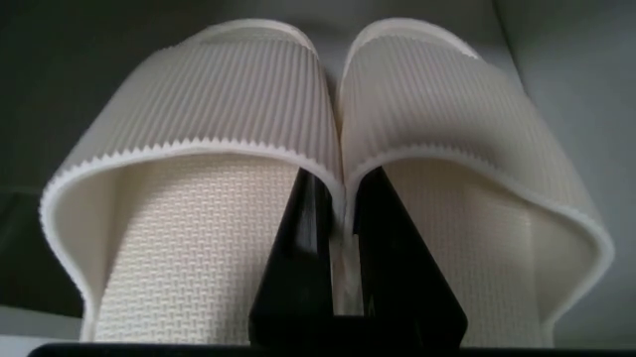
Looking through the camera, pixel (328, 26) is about 24.7cm away.
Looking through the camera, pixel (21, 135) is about 20.3cm away.
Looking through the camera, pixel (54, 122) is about 20.9cm away.
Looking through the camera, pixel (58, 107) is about 21.4cm away.
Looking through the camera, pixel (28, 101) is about 21.2cm away.
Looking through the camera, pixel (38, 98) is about 21.3cm away.
